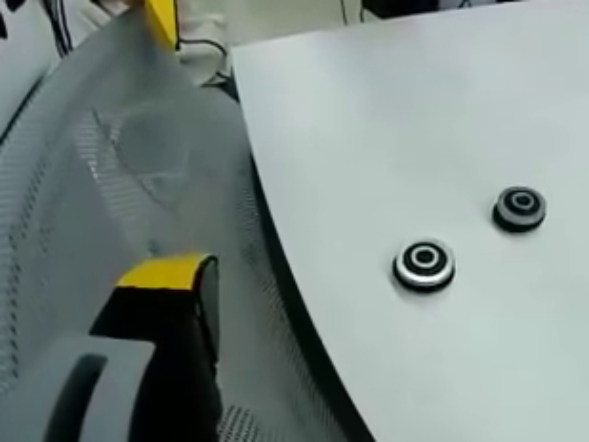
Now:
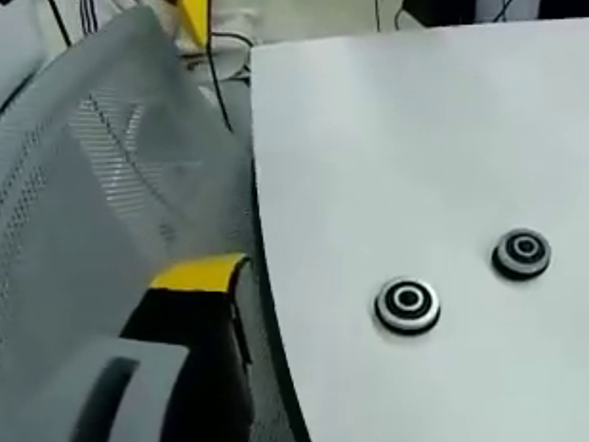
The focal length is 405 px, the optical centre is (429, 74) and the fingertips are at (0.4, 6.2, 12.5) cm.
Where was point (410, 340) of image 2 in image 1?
[430, 297]
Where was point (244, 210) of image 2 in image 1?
[245, 197]
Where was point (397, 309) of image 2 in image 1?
[415, 268]
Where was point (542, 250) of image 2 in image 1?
[537, 203]
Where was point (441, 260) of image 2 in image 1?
[447, 219]
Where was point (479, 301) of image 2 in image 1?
[487, 255]
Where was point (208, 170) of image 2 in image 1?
[201, 167]
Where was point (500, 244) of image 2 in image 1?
[499, 201]
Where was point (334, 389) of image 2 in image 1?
[367, 352]
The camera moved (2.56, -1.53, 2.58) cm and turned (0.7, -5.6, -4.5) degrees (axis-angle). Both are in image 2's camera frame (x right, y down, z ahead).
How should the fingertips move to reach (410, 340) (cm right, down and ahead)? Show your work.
Same point in image 1: (430, 297)
Lens distortion: large, but it has little effect on this depth
Without the rotation = (430, 297) rotated by (-0.7, 5.6, 4.5) degrees = (452, 305)
Disparity in x = 452 - 410 = 42 px
Pixels from centre = 452 - 429 = 23 px
Depth = (focal length × move right - pixels from centre × move ahead) / disparity = (405 × 2.56 - 23 × 2.58) / 42 = (1036.8 - 59.34) / 42 = 977.46 / 42 = 23.3 cm
Right of the camera ≈ -1.3 cm
Down from the camera ≈ 18.1 cm
Offset = (right, down, depth) - fingertips = (-1.3, 18.1, 23.3) - (0.4, 6.2, 12.5) = (-1.7, 11.9, 10.8) cm
Would closing now pinch that exact spot? no
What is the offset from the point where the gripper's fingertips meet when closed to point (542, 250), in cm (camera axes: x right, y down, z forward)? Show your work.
Same point in image 1: (537, 203)
Lens distortion: too large to triangulate
Estimated depth ≈ 27.9 cm
Right of the camera ≈ 8.6 cm
Down from the camera ≈ 13.4 cm
Offset = (right, down, depth) - fingertips = (8.6, 13.4, 27.9) - (0.4, 6.2, 12.5) = (8.2, 7.2, 15.4) cm
Would closing now pinch that exact spot? no
